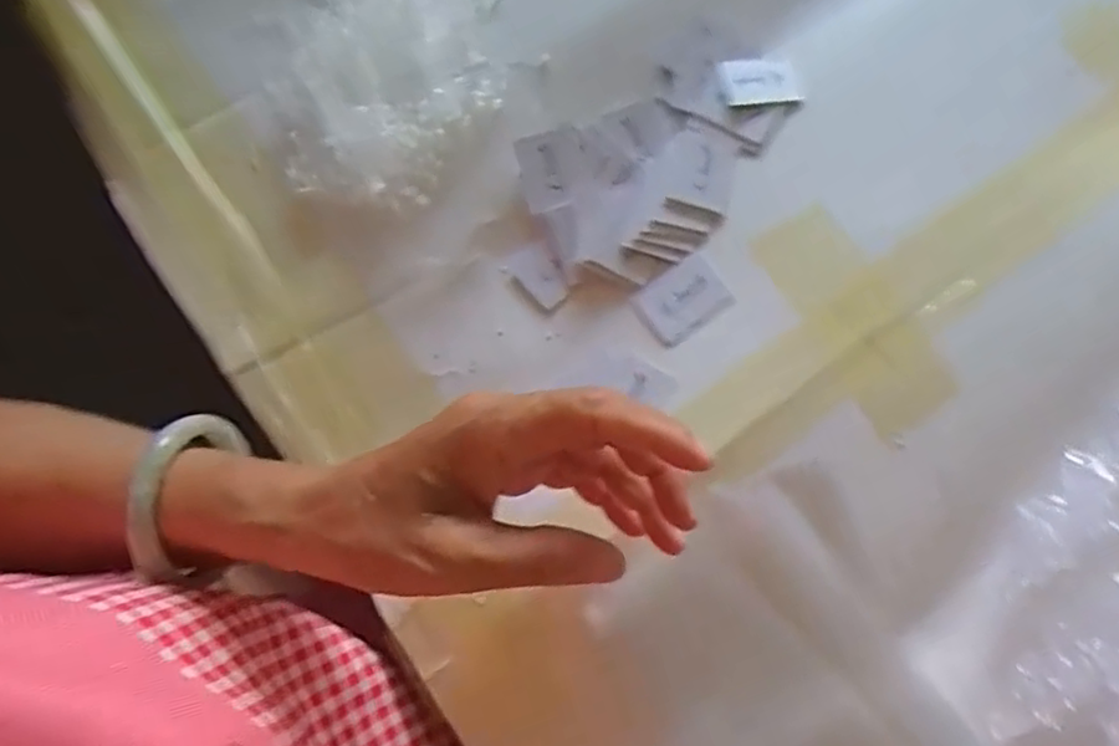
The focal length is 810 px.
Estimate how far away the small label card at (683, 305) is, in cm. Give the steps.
Endpoints: (647, 327), (717, 274)
True size ~ 4.3 cm
Size in pixels = sqrt((717 - 647)**2 + (327 - 274)**2) = 88 px
Depth = focal length * true size / size in pixels = 810 * 4.3 / 88 = 39.6 cm
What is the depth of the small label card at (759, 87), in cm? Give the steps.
Endpoints: (718, 86), (798, 80)
True size ~ 4.2 cm
Size in pixels = sqrt((798 - 718)**2 + (86 - 80)**2) = 80 px
Depth = focal length * true size / size in pixels = 810 * 4.2 / 80 = 42.5 cm
